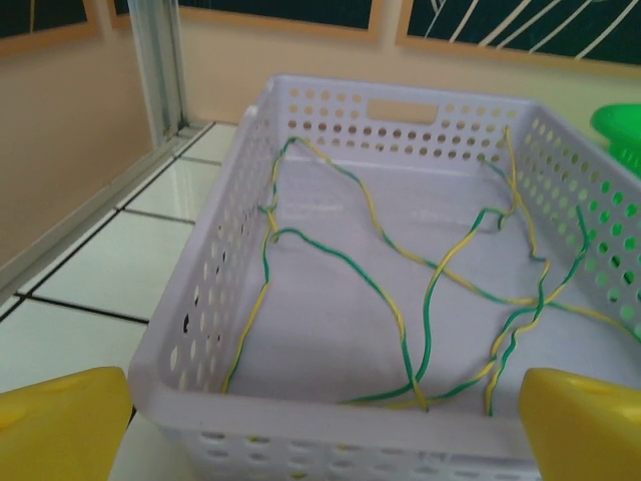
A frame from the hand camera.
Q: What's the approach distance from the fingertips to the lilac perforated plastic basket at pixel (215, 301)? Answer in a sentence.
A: Looking down the gripper's axis, the fingertips are behind the lilac perforated plastic basket at pixel (215, 301) by 9 cm.
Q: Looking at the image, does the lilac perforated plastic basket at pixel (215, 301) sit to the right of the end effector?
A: No.
